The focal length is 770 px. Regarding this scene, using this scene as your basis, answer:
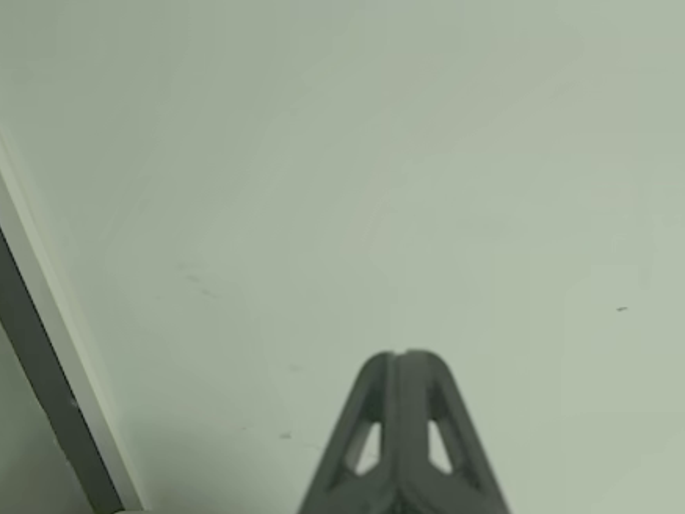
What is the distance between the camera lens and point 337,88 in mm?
437

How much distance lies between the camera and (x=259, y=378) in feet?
1.770

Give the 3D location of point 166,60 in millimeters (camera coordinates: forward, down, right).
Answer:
(457, -112, -100)

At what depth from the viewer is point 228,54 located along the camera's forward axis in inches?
17.48

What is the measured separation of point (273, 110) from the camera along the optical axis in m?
0.451

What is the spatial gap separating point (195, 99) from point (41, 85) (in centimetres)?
10.8

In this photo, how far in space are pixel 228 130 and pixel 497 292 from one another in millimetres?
190

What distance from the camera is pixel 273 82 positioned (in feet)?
1.455

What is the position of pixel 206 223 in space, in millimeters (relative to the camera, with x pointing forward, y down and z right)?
(496, -21, -86)

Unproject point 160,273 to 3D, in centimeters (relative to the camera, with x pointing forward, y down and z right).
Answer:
(52.3, 1.2, -12.2)

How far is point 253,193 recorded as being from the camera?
478mm

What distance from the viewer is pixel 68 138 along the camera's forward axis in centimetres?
50.2

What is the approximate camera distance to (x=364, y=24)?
41.8cm

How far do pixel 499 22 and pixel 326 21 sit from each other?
0.298 feet

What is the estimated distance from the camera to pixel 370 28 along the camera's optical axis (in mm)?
419
